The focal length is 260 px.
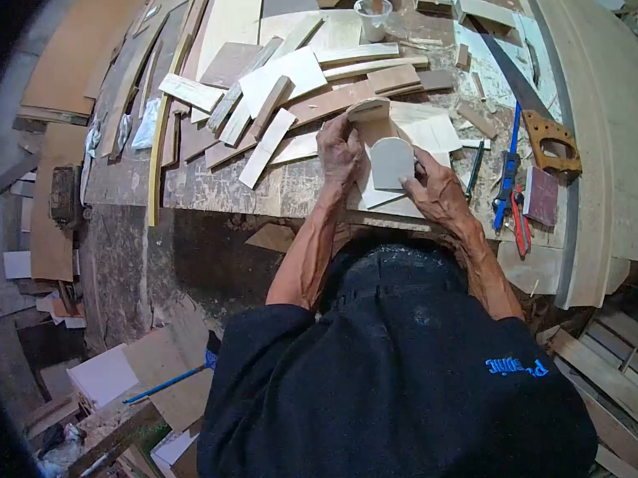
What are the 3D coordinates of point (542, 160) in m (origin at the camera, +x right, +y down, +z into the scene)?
(0.435, -0.161, 0.341)

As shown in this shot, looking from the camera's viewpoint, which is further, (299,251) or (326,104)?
(326,104)

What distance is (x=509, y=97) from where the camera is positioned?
1.196 ft

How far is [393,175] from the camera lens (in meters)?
0.410

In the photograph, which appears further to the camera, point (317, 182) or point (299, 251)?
point (317, 182)

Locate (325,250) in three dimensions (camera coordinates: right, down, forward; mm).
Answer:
(10, 17, 384)

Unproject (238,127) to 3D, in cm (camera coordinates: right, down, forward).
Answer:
(-17.1, -22.4, 46.6)

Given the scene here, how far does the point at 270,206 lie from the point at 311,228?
0.145m

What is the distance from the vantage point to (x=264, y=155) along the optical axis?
46.5 centimetres

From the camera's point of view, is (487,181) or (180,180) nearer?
(487,181)

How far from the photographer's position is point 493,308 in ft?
0.942

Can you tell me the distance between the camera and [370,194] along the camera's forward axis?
1.382 ft

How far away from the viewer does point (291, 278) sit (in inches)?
14.17

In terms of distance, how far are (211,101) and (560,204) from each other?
0.791 meters

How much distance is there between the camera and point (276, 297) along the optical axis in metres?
0.351

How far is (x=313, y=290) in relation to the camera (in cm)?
36.2

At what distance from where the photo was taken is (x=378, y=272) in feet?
1.288

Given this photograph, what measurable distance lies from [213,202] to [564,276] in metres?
0.778

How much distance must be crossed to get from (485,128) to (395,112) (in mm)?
184

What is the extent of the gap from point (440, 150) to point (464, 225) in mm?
158

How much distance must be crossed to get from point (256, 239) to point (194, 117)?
1.014 metres
